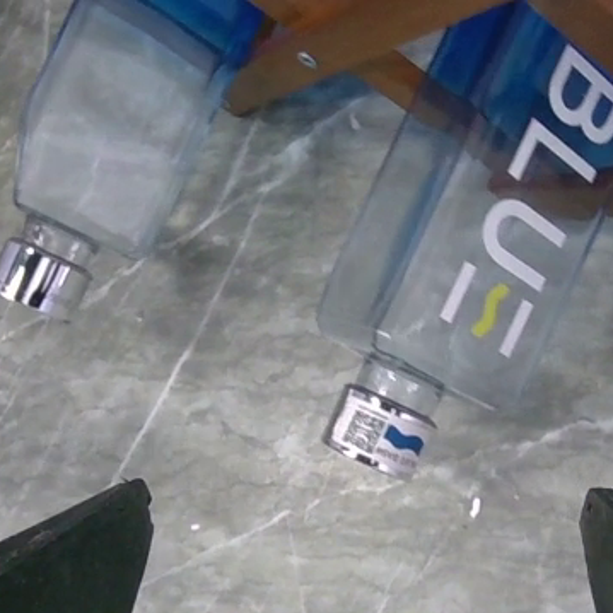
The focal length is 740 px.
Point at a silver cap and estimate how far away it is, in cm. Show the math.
Position in the image: (38, 280)
Edges: (27, 306), (51, 255)
Span in pixels = √((51 − 27)² + (306 − 255)²) = 56 px
Actual span ≈ 2.2 cm
Distance from the camera = focal length × actual span / span in pixels = 740 × 2.2 / 56 = 29.1 cm
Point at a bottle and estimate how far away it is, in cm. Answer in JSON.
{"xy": [144, 60], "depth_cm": 27.3}
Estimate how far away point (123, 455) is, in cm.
35.5
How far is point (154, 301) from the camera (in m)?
0.362
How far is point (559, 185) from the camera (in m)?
0.231
